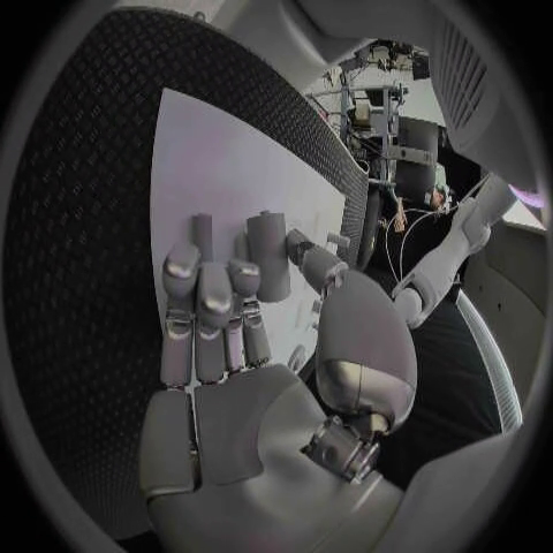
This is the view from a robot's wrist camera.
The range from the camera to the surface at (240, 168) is 12 centimetres.
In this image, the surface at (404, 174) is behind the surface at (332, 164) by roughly 52 centimetres.
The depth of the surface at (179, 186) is 9 centimetres.
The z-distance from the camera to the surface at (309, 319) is 33 centimetres.
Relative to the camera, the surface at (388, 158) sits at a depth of 79 centimetres.
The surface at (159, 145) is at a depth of 7 centimetres.
